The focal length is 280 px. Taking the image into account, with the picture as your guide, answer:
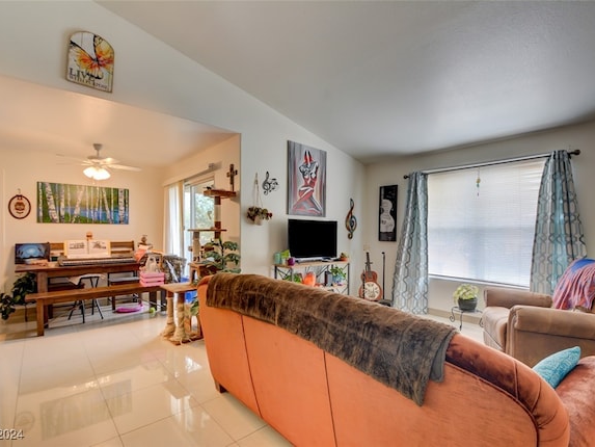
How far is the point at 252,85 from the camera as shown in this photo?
328cm

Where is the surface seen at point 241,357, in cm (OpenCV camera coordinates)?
(-33, 79, 169)

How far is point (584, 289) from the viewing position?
7.26 ft

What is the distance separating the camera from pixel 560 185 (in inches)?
121

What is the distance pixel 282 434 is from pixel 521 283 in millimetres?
3370

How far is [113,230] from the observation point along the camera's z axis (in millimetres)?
4911

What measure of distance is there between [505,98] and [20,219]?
6271mm

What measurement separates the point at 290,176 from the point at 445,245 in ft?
8.01

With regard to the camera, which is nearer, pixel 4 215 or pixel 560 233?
pixel 560 233

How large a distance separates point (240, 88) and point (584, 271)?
3788mm

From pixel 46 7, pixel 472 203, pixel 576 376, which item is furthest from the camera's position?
pixel 472 203

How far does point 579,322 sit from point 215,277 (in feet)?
8.20

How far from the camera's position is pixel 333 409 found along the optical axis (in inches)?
45.8

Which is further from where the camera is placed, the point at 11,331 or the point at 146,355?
the point at 11,331

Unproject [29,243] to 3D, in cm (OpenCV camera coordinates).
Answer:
(-392, 30, 414)

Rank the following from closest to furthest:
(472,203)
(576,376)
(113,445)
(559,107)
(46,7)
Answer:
(576,376) → (113,445) → (46,7) → (559,107) → (472,203)

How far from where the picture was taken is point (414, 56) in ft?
7.97

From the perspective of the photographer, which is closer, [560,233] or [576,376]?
[576,376]

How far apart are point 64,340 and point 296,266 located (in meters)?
2.64

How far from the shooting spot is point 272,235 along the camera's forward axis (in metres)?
3.71

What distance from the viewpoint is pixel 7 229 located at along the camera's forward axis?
3995mm

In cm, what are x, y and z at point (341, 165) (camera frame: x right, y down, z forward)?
(71, -94, 460)

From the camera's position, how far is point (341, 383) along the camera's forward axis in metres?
1.10
